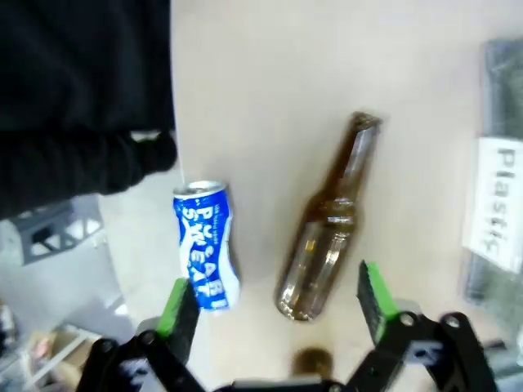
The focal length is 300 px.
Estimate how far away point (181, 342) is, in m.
0.11
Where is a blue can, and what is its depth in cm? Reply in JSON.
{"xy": [206, 256], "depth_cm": 27.8}
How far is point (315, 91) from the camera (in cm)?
25.1
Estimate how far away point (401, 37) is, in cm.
21.7
